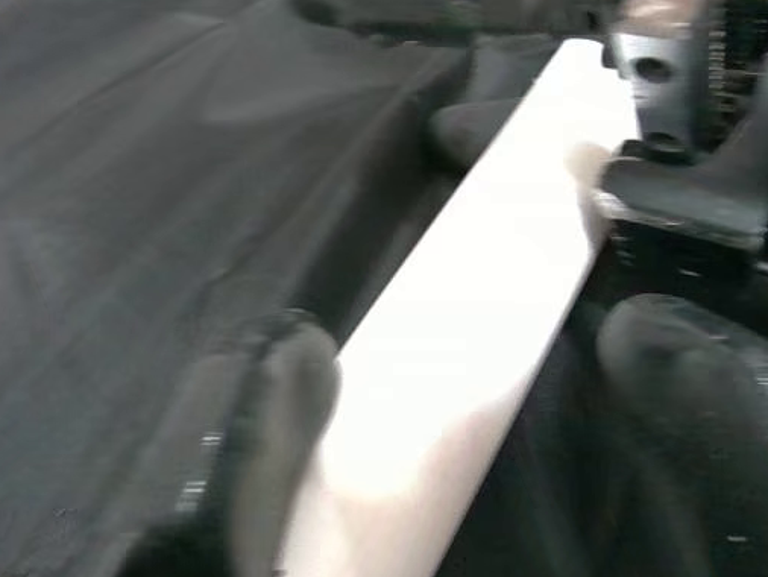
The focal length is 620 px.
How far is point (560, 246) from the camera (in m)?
0.12
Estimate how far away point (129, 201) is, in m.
0.21
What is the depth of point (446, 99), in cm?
21.1
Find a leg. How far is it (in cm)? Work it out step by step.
Location: (463, 334)
Endpoints: (364, 317), (524, 398)
Size in the image = sqrt((524 - 364)^2 + (398 - 317)^2) = 179 px
True size ≈ 3.6 cm
Depth = focal length * true size / size in the image = 620 * 3.6 / 179 = 12.5 cm
